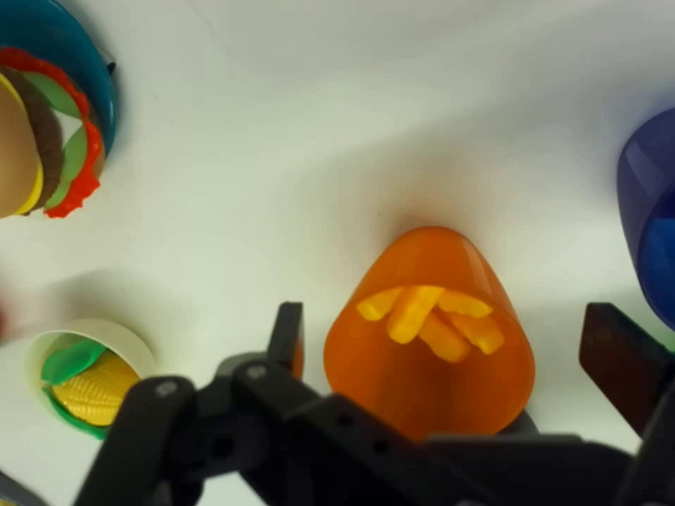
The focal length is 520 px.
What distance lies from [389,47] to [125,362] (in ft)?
0.735

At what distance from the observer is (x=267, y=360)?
0.121m

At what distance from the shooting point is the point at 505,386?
0.204 m

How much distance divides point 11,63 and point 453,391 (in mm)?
246

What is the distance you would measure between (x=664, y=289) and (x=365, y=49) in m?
0.151

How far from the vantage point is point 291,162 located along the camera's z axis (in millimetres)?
254

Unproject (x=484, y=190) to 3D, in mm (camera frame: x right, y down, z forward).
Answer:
(69, -29, 241)

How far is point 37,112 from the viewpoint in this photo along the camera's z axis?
0.219 meters

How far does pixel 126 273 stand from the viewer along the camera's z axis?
0.308m

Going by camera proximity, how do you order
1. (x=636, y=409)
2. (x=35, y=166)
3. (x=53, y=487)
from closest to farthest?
(x=636, y=409) → (x=35, y=166) → (x=53, y=487)

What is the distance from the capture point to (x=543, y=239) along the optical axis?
0.809ft

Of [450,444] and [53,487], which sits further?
[53,487]

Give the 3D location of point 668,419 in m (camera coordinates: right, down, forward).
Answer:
(0.059, 0.029, 0.091)

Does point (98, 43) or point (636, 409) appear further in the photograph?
point (98, 43)

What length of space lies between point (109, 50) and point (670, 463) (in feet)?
0.868

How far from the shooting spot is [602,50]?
0.206m

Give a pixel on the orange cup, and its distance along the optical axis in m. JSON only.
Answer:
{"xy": [439, 256], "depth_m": 0.212}

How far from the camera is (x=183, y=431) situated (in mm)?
100
